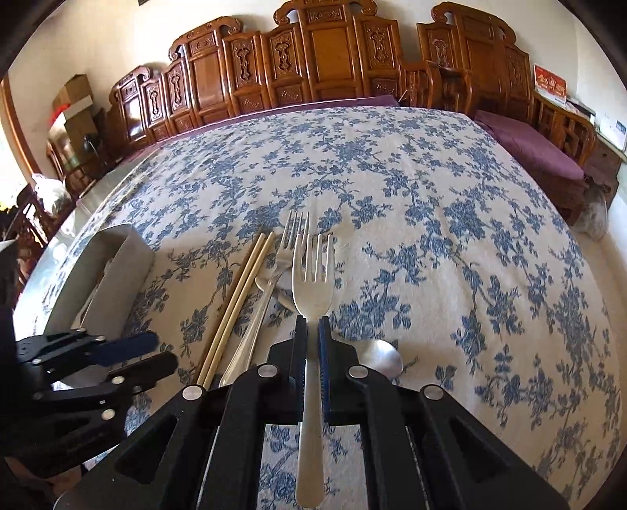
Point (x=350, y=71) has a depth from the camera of 0.887 m.
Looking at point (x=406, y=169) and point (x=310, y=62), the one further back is point (x=310, y=62).
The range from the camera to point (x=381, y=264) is 0.204 m.
